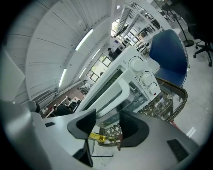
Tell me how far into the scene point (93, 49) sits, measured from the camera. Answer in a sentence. The depth of point (93, 49) is 3.47 meters.
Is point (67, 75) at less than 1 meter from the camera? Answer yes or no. No.
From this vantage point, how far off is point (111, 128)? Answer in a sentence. Seen from the camera, point (111, 128) lies at a depth of 0.30 meters.
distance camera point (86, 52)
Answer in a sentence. Point (86, 52) is at a depth of 3.14 meters.
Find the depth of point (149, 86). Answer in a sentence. The range from the camera to point (149, 86) is 0.16 meters.
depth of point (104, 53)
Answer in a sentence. From where the picture was taken, point (104, 53) is about 4.16 meters away.
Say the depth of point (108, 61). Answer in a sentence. From the lens, point (108, 61) is about 4.26 meters away.
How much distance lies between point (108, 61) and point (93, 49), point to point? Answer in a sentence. Measured in 3D, the distance from point (108, 61) to point (93, 49) is 1.68 meters.
